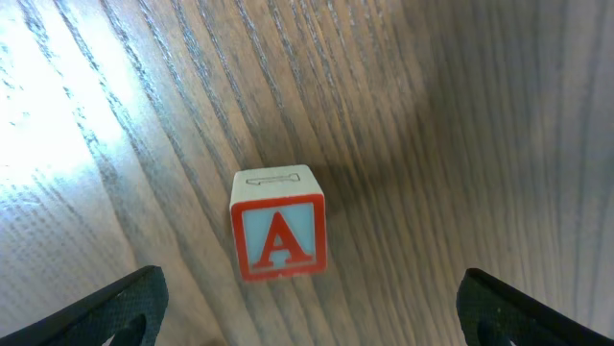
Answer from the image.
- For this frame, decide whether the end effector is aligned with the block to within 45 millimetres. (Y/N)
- Y
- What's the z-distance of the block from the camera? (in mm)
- Estimated at 99 millimetres.
